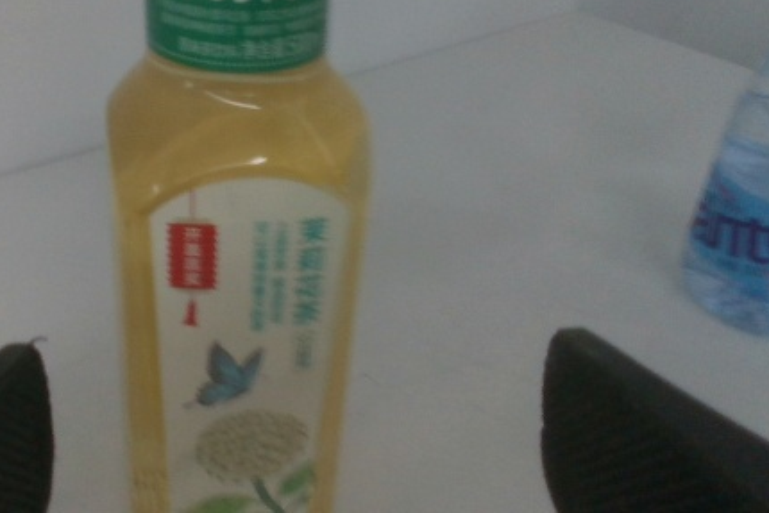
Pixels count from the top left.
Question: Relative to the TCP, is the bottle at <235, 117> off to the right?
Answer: no

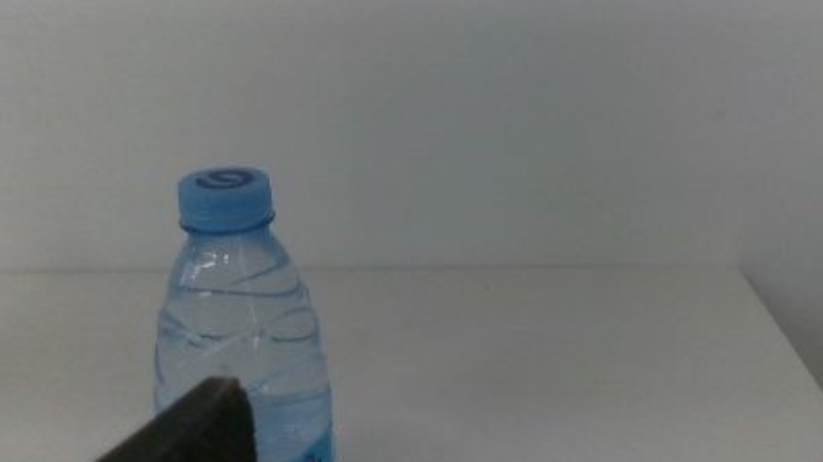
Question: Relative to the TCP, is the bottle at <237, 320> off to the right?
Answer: no

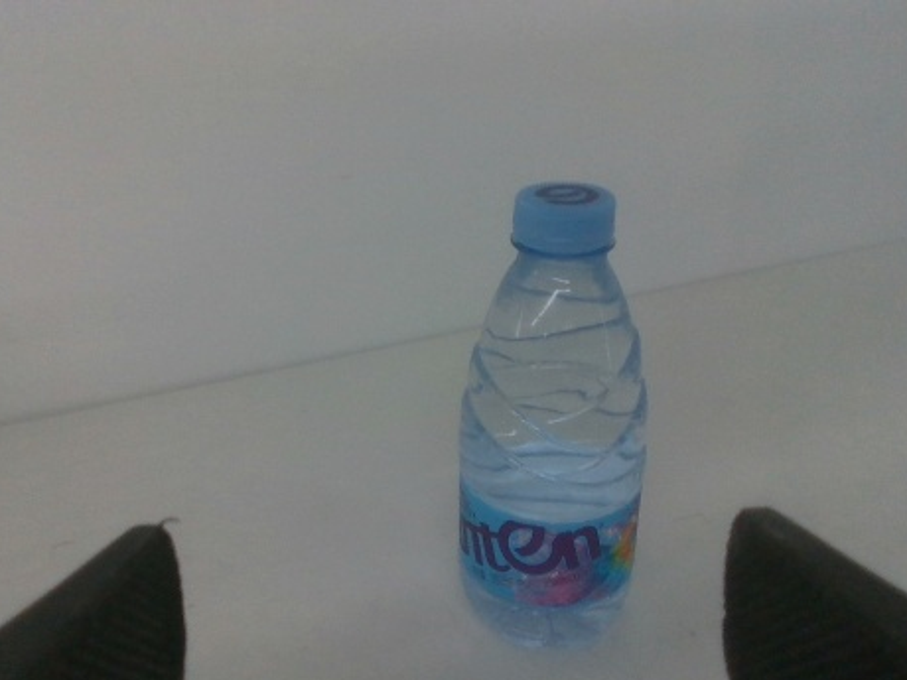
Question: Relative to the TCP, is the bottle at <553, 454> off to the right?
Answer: yes

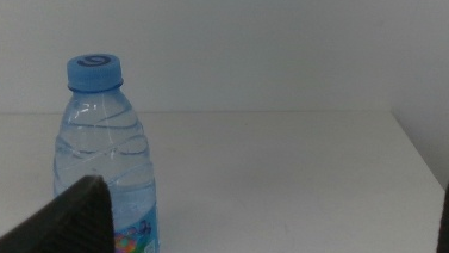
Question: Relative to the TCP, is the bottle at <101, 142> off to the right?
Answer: no

